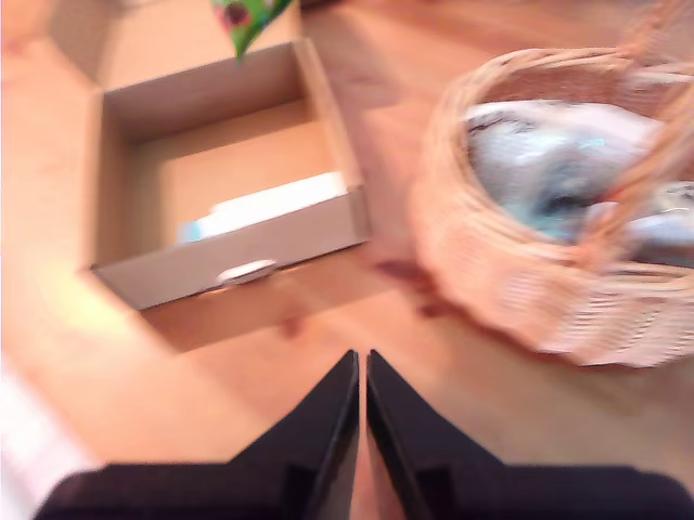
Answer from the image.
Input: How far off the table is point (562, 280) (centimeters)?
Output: 11.8cm
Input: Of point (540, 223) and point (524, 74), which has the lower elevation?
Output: point (540, 223)
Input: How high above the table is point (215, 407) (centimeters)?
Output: 0.0cm
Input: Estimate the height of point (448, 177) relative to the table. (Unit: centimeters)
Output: 12.1cm
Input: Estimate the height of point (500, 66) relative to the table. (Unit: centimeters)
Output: 11.8cm
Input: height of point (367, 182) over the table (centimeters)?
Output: 0.0cm
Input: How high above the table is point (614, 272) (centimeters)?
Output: 13.1cm
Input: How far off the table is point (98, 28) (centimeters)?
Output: 5.8cm
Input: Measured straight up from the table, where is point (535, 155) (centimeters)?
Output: 10.7cm
